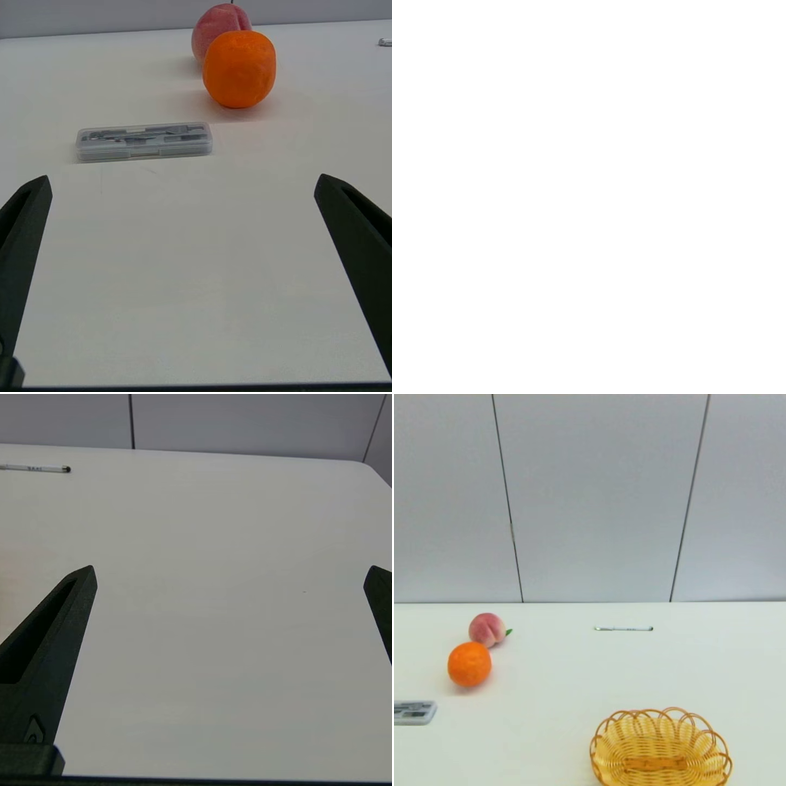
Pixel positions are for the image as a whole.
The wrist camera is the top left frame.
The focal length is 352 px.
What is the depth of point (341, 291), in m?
0.220
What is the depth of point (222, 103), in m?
0.376
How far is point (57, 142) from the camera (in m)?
0.350
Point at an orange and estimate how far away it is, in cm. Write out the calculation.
Pixel: (240, 69)
Edges: (239, 30), (239, 107)
Apparent size = 107 - 30 = 77 px
True size ≈ 7.5 cm
Depth = focal length · true size / apparent size = 352 · 7.5 / 77 = 34.3 cm
